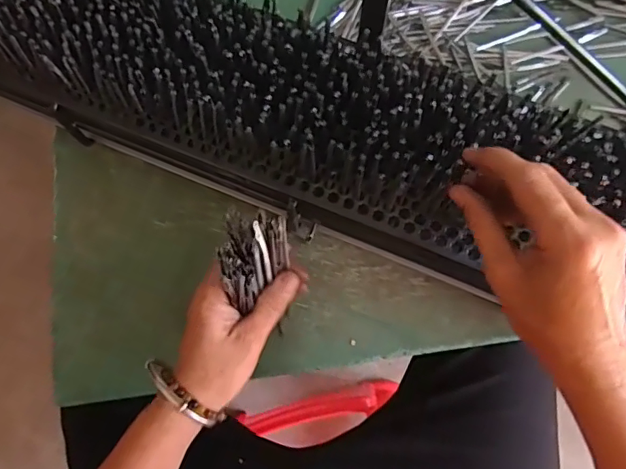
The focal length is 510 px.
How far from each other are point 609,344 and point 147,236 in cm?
35.8

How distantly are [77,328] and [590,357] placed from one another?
37.7 cm

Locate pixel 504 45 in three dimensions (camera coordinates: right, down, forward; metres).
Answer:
(0.187, -0.187, 0.489)

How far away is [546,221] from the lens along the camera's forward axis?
0.254 metres

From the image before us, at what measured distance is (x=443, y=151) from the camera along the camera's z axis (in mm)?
336

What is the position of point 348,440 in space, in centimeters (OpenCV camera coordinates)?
(3.3, 19.7, 51.0)

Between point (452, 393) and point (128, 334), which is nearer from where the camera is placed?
point (128, 334)

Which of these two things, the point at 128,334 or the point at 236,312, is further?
the point at 128,334

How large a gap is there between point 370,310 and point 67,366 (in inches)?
10.23

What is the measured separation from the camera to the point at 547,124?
1.126 ft

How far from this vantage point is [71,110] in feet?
1.328

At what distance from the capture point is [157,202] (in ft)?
1.515

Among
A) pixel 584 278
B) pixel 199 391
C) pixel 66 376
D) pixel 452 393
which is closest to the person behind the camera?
pixel 584 278

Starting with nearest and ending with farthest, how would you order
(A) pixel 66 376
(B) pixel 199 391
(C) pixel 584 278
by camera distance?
(C) pixel 584 278
(B) pixel 199 391
(A) pixel 66 376

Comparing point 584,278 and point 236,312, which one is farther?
point 236,312

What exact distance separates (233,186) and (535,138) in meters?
0.227

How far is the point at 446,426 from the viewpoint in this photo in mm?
504

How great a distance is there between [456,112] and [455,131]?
1.5cm

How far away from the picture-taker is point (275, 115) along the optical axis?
34.8 centimetres

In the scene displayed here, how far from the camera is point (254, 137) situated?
349 mm

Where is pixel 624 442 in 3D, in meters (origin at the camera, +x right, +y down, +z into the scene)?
(0.153, 0.101, 0.265)

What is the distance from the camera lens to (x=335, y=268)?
44.6cm

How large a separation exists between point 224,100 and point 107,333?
0.764 feet
